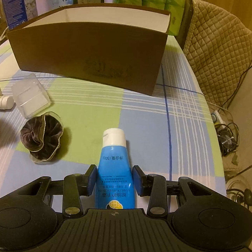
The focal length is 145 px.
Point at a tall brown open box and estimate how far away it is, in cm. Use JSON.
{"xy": [86, 56], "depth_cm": 21.5}
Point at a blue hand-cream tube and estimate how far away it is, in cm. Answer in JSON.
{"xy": [115, 164], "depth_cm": 13.4}
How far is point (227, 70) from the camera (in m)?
0.508
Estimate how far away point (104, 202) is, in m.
0.119
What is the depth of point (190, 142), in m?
0.192
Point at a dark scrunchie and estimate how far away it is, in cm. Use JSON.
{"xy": [41, 136], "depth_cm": 15.1}
